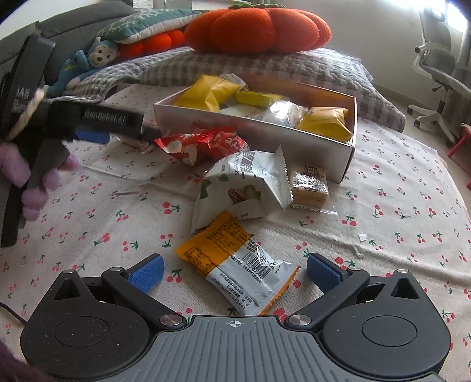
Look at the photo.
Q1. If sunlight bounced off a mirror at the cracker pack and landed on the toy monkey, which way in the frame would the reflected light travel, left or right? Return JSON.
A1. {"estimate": "left"}

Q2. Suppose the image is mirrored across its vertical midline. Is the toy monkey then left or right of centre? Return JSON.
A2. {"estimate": "right"}

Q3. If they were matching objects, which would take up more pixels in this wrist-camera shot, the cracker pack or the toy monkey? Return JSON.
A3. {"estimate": "the cracker pack"}

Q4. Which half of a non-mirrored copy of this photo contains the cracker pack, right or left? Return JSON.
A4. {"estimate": "right"}

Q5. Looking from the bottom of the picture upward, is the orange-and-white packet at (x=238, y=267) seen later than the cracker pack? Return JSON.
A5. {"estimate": "no"}

